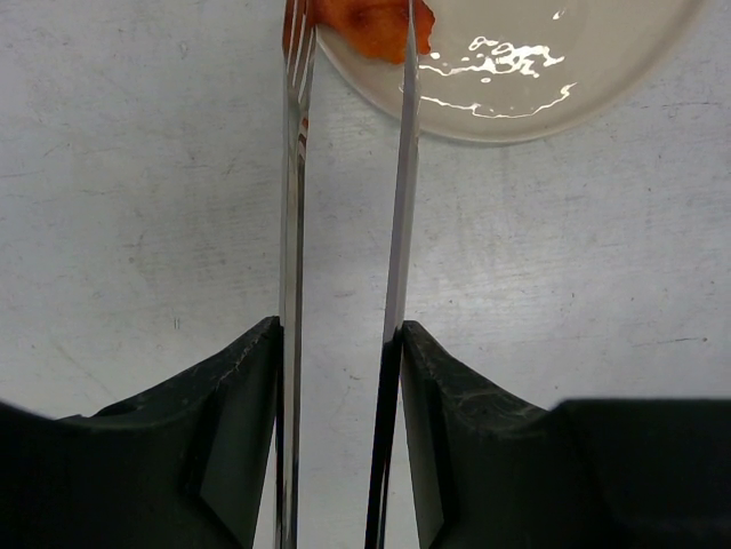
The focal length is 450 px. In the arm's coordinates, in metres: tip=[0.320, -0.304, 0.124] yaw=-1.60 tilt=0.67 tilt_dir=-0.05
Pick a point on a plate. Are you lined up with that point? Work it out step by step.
Plate: at (516, 69)
Spot straight below the gripper: (345, 267)
Gap right in the image ~ 0.086 m
Gap up in the image ~ 0.105 m
Image right, in the arm's axes = (cos(yaw), sin(yaw)) = (cos(-1.60), sin(-1.60)) = (-0.029, -1.000)
Image up, in the arm's axes = (-sin(yaw), cos(yaw)) = (1.000, -0.029)
Move = gap right * image right + gap up * image up = 0.086 * (-0.029, -1.000) + 0.105 * (1.000, -0.029) = (0.103, -0.089) m
New position = tip + move = (0.320, -0.304) + (0.103, -0.089) = (0.423, -0.393) m
Distance to move = sqrt(0.103**2 + (-0.089)**2) = 0.136 m
Lined up (within 0.02 m)? 0.136 >= 0.02, so no
